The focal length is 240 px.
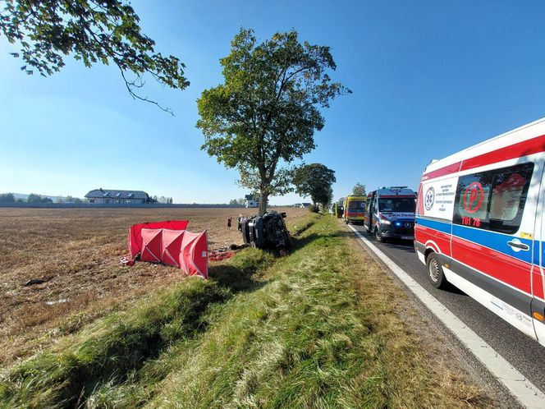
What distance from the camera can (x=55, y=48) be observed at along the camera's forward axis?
3.33 metres

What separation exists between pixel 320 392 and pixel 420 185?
5934 millimetres

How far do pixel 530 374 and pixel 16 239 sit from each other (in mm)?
20901

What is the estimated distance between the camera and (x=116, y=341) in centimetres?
376

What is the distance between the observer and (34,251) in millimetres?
10859

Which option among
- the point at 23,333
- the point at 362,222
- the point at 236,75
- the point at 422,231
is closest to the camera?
the point at 23,333

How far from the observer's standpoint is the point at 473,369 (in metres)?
2.38

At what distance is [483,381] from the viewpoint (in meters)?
2.22

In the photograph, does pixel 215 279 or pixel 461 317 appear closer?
pixel 461 317

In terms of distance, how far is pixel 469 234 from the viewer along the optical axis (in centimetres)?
371

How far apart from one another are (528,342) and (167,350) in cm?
502

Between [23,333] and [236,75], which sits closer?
[23,333]

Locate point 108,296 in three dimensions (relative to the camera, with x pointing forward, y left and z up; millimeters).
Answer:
(5922, 4078, -2300)

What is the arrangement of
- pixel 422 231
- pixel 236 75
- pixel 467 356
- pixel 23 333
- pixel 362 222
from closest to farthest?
pixel 467 356
pixel 23 333
pixel 422 231
pixel 236 75
pixel 362 222

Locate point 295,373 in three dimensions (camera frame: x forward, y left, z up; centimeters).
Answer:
(241, -24, -171)

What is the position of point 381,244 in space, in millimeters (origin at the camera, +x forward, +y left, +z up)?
(10258, -4692, -1717)

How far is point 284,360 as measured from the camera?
8.54 ft

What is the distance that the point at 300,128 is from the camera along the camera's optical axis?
15.0 meters

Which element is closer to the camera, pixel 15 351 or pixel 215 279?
pixel 15 351

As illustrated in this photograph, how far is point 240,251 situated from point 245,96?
9.18 m

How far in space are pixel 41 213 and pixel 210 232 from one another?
4326cm

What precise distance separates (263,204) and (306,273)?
10.0 m

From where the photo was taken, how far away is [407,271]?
20.0 ft
